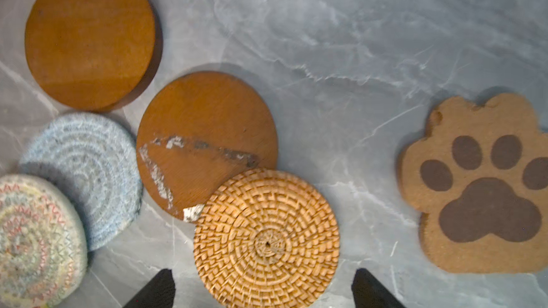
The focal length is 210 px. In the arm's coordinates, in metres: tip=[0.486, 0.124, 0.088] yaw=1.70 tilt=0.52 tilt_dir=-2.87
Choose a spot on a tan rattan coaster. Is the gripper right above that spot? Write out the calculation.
Tan rattan coaster: at (268, 239)
Spot straight below the gripper: (271, 236)
Gap right in the picture ≈ -0.002 m
Gap up in the picture ≈ -0.002 m
Picture right, in the arm's axes = (cos(yaw), sin(yaw)) = (cos(1.70), sin(1.70)) = (-0.129, 0.992)
Picture up, in the arm's axes = (-sin(yaw), cos(yaw)) = (-0.992, -0.129)
Move = gap right · picture right + gap up · picture up = -0.002 · (-0.129, 0.992) + (-0.002) · (-0.992, -0.129) = (0.002, -0.002) m
Target = tip + move = (0.486, 0.124) + (0.002, -0.002) = (0.488, 0.122) m
Length of the move = √(0.002² + (-0.002)²) = 0.003 m
Lined up (within 0.02 m)? 0.003 < 0.02, so yes
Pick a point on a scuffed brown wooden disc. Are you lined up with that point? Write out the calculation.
Scuffed brown wooden disc: at (208, 136)
Spot straight below the gripper: (271, 236)
Gap right in the picture ≈ -0.047 m
Gap up in the picture ≈ 0.070 m
Picture right, in the arm's axes = (cos(yaw), sin(yaw)) = (cos(1.70), sin(1.70)) = (-0.129, 0.992)
Picture up, in the arm's axes = (-sin(yaw), cos(yaw)) = (-0.992, -0.129)
Move = gap right · picture right + gap up · picture up = -0.047 · (-0.129, 0.992) + 0.070 · (-0.992, -0.129) = (-0.063, -0.056) m
Target = tip + move = (0.486, 0.124) + (-0.063, -0.056) = (0.423, 0.068) m
Length of the move = √((-0.063)² + (-0.056)²) = 0.084 m
Lined up (within 0.02 m)? 0.084 ≥ 0.02, so no
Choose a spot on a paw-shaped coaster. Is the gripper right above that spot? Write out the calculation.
Paw-shaped coaster: at (487, 175)
Spot straight below the gripper: (271, 236)
Gap right in the picture ≈ 0.155 m
Gap up in the picture ≈ 0.041 m
Picture right, in the arm's axes = (cos(yaw), sin(yaw)) = (cos(1.70), sin(1.70)) = (-0.129, 0.992)
Picture up, in the arm's axes = (-sin(yaw), cos(yaw)) = (-0.992, -0.129)
Move = gap right · picture right + gap up · picture up = 0.155 · (-0.129, 0.992) + 0.041 · (-0.992, -0.129) = (-0.061, 0.148) m
Target = tip + move = (0.486, 0.124) + (-0.061, 0.148) = (0.425, 0.272) m
Length of the move = √((-0.061)² + 0.148²) = 0.160 m
Lined up (within 0.02 m)? 0.160 ≥ 0.02, so no
